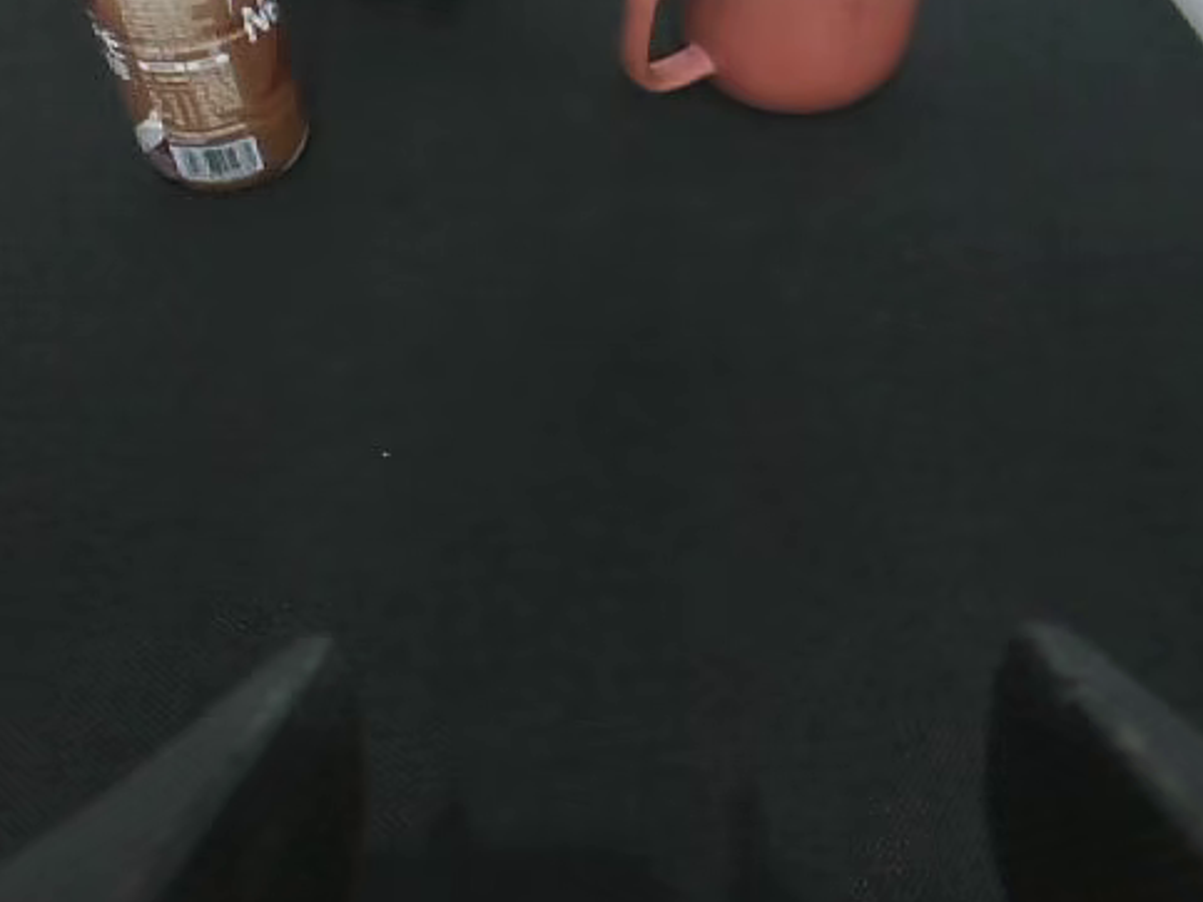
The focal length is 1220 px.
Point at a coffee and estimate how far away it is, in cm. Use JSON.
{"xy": [188, 51], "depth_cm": 37.8}
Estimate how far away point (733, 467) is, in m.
0.35
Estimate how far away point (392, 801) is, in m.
0.30
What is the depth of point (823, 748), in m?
0.31
